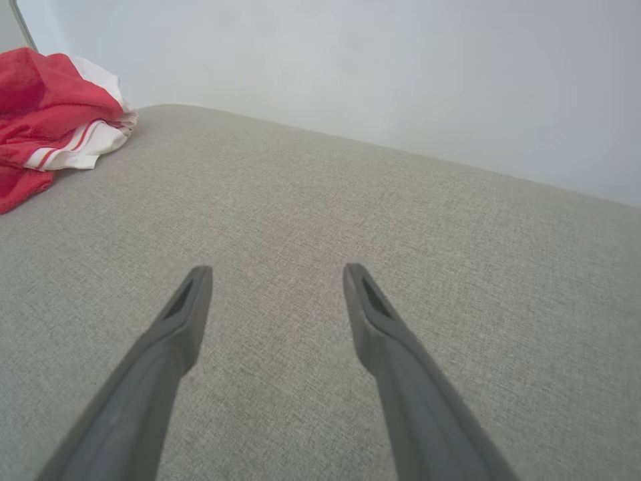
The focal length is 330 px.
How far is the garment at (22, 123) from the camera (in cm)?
35.5
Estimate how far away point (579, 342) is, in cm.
17.3
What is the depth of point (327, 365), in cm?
17.6
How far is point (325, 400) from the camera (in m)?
0.164
